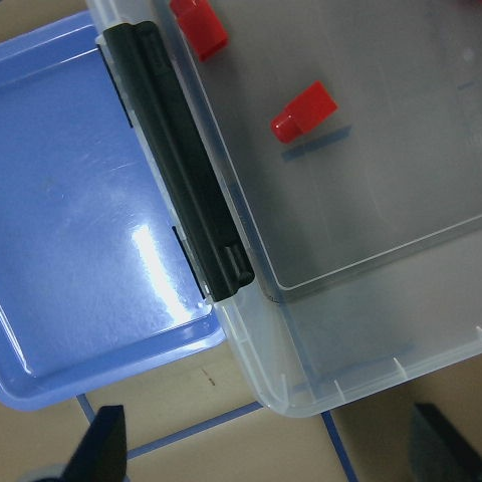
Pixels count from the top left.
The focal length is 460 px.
What translation, sideways and vertical only, points the jaws at the blue tray at (x=40, y=221)? A rough figure will do.
Answer: Left: 207 mm, up: 46 mm.
Tell me how much farther the gripper must advance to line up with the blue tray at (x=40, y=221). A rough figure will do.
Answer: Approximately 314 mm.
